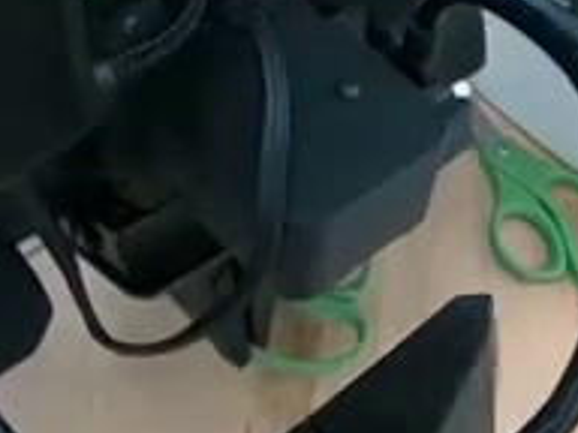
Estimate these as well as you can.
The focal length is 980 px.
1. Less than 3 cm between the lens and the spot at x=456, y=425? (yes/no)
no
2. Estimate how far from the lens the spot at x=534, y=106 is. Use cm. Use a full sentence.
Along the camera's viewing axis, the spot at x=534, y=106 is 39.6 cm out.
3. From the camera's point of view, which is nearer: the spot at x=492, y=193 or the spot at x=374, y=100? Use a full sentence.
Weighing the spot at x=492, y=193 against the spot at x=374, y=100 for camera distance, the nearer is the spot at x=374, y=100.
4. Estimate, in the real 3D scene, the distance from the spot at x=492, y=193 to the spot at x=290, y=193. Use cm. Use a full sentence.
The real-world distance between the spot at x=492, y=193 and the spot at x=290, y=193 is approximately 21.1 cm.
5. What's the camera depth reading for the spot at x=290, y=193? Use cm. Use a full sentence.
The distance between the lens and the spot at x=290, y=193 is 20.1 cm.
